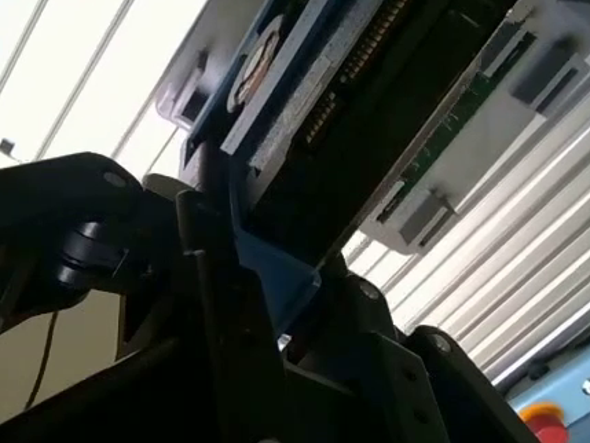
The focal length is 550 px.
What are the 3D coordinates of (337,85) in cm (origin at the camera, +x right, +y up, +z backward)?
(0.9, 3.0, -12.0)

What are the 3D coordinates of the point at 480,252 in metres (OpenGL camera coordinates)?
(0.132, -0.022, -0.404)

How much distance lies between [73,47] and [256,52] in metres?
0.167

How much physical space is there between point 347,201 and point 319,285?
2.0 centimetres

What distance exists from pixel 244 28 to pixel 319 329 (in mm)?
227

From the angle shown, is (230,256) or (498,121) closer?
(230,256)

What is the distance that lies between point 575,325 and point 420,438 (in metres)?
0.420

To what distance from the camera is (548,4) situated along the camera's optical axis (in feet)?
1.050

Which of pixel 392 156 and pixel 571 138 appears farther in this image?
pixel 571 138

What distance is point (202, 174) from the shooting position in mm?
141

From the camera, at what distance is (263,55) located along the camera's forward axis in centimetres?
18.1

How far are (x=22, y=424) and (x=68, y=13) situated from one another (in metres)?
0.289

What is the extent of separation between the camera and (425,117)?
12.1cm

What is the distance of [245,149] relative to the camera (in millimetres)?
147

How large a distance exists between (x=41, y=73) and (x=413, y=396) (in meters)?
0.299

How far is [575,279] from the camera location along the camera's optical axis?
42.5 centimetres

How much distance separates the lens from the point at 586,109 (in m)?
0.360

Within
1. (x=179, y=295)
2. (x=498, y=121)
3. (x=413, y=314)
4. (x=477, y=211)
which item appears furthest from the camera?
(x=413, y=314)

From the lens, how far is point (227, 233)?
4.22 inches

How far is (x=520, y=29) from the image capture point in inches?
11.95

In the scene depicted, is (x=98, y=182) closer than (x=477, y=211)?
Yes

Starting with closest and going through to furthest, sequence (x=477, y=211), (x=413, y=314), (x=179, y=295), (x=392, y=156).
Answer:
(x=179, y=295)
(x=392, y=156)
(x=477, y=211)
(x=413, y=314)

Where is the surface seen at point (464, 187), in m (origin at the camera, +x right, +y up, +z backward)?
(0.109, 0.022, -0.367)
